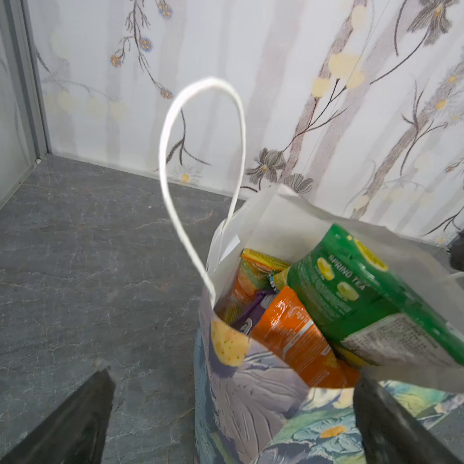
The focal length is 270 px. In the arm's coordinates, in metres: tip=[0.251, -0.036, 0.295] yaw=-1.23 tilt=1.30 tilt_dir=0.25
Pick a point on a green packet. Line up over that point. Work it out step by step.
Green packet: pixel (377, 323)
Spot straight below the gripper: below the image
Gap right in the image ~ 0.129 m
Gap up in the image ~ 0.069 m
Image right, in the arm's axes = (cos(yaw), sin(yaw)) = (cos(-1.23), sin(-1.23)) = (0.334, -0.942)
Image up, in the arm's axes = (-sin(yaw), cos(yaw)) = (0.942, 0.334)
Move = gap right * image right + gap up * image up = 0.129 * (0.334, -0.942) + 0.069 * (0.942, 0.334) = (0.108, -0.098) m
New position = tip + move = (0.251, -0.036) + (0.108, -0.098) = (0.359, -0.134) m
Distance to move = sqrt(0.108**2 + (-0.098)**2) = 0.146 m
Lined up before moving (within 0.02 m)? 0.146 >= 0.02, so no
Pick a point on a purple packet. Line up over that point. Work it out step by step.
Purple packet: pixel (255, 310)
Spot straight below the gripper: below the image
Gap right in the image ~ 0.073 m
Gap up in the image ~ 0.125 m
Image right, in the arm's axes = (cos(yaw), sin(yaw)) = (cos(-1.23), sin(-1.23)) = (0.334, -0.942)
Image up, in the arm's axes = (-sin(yaw), cos(yaw)) = (0.942, 0.334)
Move = gap right * image right + gap up * image up = 0.073 * (0.334, -0.942) + 0.125 * (0.942, 0.334) = (0.142, -0.027) m
New position = tip + move = (0.251, -0.036) + (0.142, -0.027) = (0.393, -0.063) m
Distance to move = sqrt(0.142**2 + (-0.027)**2) = 0.145 m
Lined up before moving (within 0.02 m)? 0.145 >= 0.02, so no
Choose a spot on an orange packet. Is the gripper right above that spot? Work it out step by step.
Orange packet: pixel (287, 331)
Spot straight below the gripper: below the image
Gap right in the image ~ 0.095 m
Gap up in the image ~ 0.094 m
Image right, in the arm's axes = (cos(yaw), sin(yaw)) = (cos(-1.23), sin(-1.23)) = (0.334, -0.942)
Image up, in the arm's axes = (-sin(yaw), cos(yaw)) = (0.942, 0.334)
Move = gap right * image right + gap up * image up = 0.095 * (0.334, -0.942) + 0.094 * (0.942, 0.334) = (0.120, -0.058) m
New position = tip + move = (0.251, -0.036) + (0.120, -0.058) = (0.371, -0.094) m
Distance to move = sqrt(0.120**2 + (-0.058)**2) = 0.133 m
Lined up (within 0.02 m)? 0.133 >= 0.02, so no
